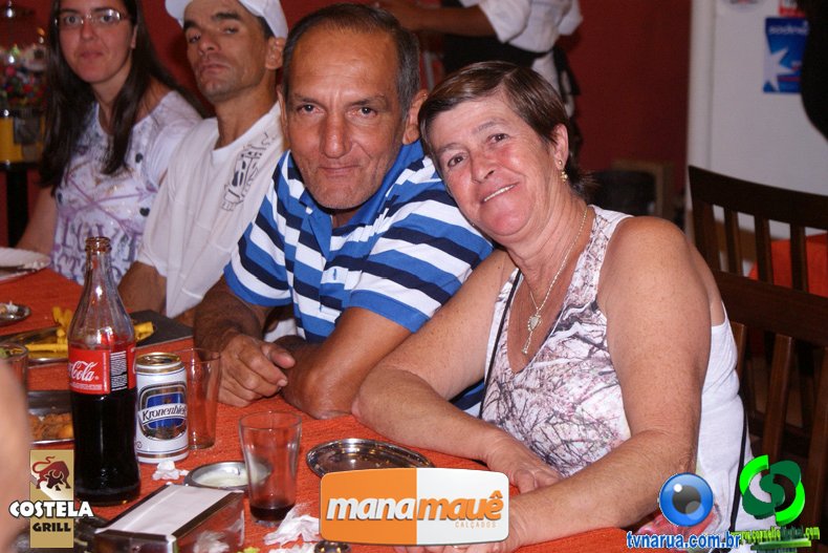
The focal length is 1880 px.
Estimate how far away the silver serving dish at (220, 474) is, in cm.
213.0
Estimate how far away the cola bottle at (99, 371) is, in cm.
210.3
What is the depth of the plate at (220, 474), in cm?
213.0
